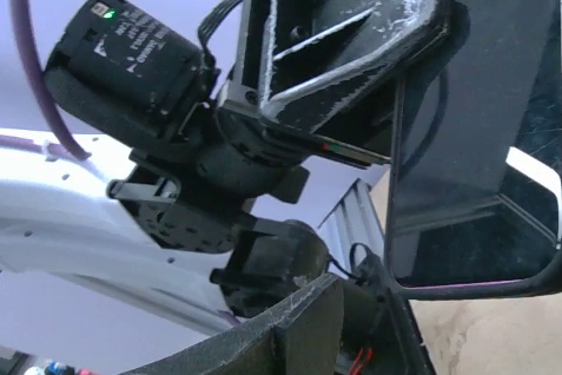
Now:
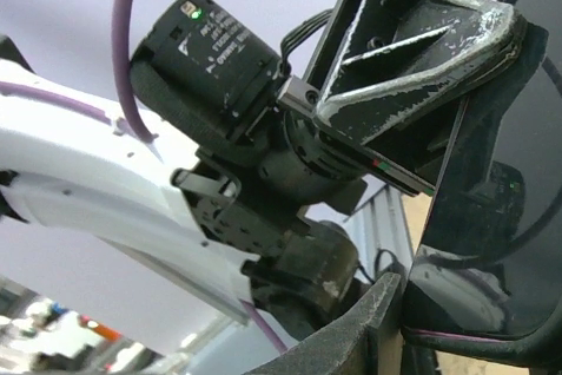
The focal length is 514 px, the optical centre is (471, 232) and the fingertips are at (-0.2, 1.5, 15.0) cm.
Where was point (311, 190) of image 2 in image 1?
[254, 181]
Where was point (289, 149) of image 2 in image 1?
[224, 141]
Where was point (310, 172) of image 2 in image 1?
[250, 163]
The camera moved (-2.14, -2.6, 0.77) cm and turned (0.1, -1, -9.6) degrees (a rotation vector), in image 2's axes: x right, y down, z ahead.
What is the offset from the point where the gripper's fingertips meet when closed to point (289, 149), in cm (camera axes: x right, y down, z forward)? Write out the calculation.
Same point in image 1: (224, 141)
Lens distortion: small
Without the rotation = (224, 141) rotated by (-0.1, 1, 9.6) degrees = (253, 104)
Disparity in y = 104 - 149 = -45 px
Pixels from centre = 104 - 232 = -128 px
Depth = (focal length · move down - pixels from centre · move ahead) / disparity = (514 · (-2.6) - (-128) · 0.77) / (-45) = (-1336.4 - (-98.56)) / (-45) = -1237.84 / (-45) = 27.5 cm
Right of the camera = (x - centre x) · depth / focal length = (289 - 471) · 27.5 / 514 = -9.7 cm
Down from the camera = (y - centre y) · depth / focal length = (149 - 232) · 27.5 / 514 = -4.4 cm
Offset = (right, down, depth) - fingertips = (-9.7, -4.4, 27.5) - (-0.2, 1.5, 15.0) = (-9.5, -5.9, 12.5) cm
If I closed now, would that point be between the fingertips? no
